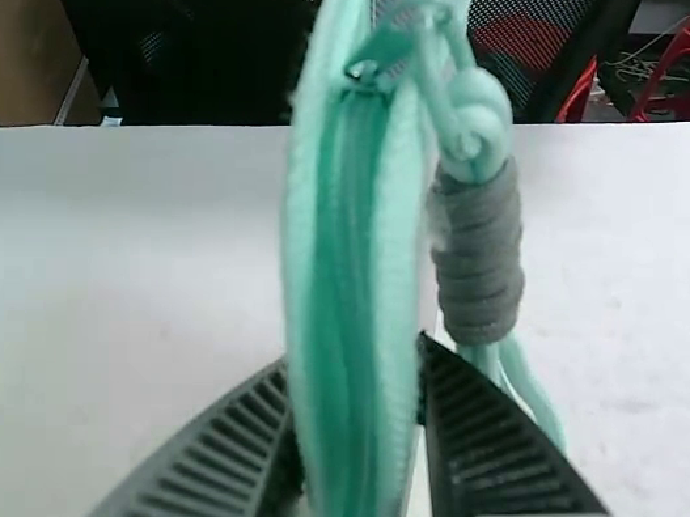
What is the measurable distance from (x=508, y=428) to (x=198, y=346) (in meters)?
0.229

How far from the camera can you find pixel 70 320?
1.035 ft

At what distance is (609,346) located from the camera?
1.034 feet

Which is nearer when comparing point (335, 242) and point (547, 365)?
point (335, 242)

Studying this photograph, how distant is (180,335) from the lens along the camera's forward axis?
12.20 inches

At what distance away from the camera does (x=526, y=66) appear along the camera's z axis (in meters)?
0.526

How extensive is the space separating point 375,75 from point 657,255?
0.326 meters

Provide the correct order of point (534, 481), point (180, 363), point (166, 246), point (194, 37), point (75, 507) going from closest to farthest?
1. point (534, 481)
2. point (75, 507)
3. point (180, 363)
4. point (166, 246)
5. point (194, 37)

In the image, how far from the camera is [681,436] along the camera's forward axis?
0.279 meters

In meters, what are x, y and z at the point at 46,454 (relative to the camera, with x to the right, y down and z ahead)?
(-0.129, 0.084, 0.263)

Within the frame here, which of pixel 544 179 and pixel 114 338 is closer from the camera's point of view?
pixel 114 338

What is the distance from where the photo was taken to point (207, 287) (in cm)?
33.4

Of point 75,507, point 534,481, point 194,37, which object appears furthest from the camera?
point 194,37

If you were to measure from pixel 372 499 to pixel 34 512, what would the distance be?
19.9 cm

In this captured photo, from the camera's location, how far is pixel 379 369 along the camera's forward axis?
0.332ft

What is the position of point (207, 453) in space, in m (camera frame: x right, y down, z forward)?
(-0.022, 0.031, 0.095)

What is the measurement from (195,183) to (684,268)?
31.5 cm

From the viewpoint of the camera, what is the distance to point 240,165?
41.3cm

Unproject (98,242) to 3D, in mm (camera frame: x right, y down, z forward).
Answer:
(-146, -9, 356)

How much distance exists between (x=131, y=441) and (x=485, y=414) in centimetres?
20.8

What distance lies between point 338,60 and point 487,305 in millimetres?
56

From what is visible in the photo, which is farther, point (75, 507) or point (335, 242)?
point (75, 507)

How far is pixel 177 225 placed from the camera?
369 millimetres
